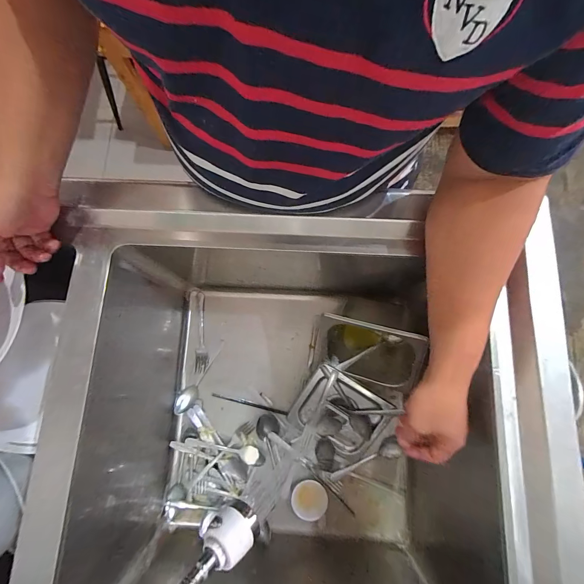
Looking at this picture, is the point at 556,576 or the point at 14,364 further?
the point at 14,364

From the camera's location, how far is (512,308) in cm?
37.1

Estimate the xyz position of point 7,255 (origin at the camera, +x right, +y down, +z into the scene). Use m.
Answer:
(-0.335, -0.042, 0.343)

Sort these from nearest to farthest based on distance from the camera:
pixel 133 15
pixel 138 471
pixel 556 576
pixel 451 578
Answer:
pixel 133 15, pixel 556 576, pixel 451 578, pixel 138 471

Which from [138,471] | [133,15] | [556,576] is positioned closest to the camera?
[133,15]

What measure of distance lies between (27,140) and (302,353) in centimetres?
55.2

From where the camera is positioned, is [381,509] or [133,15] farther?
[381,509]

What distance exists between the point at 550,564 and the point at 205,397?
0.570 meters

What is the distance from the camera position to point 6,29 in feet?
0.961

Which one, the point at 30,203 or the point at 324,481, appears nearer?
the point at 30,203

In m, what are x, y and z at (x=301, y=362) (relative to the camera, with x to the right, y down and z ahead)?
(0.022, 0.157, 0.654)

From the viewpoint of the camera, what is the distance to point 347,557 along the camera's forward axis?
1.867ft

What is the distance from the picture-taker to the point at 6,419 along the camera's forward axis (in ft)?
1.434

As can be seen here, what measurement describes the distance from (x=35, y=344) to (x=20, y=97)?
341 mm

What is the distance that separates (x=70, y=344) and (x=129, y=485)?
0.368 m

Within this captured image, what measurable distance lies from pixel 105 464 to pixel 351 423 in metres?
0.499

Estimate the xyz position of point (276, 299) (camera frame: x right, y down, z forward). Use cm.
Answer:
(-3.6, 1.7, 66.8)

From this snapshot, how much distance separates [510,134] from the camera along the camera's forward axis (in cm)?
26.4

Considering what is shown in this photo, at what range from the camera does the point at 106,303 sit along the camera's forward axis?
1.274ft

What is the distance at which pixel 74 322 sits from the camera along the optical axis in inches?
14.99

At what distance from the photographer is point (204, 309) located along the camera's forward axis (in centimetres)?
67.0

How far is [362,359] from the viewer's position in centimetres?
61.0

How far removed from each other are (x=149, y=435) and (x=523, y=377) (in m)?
0.661
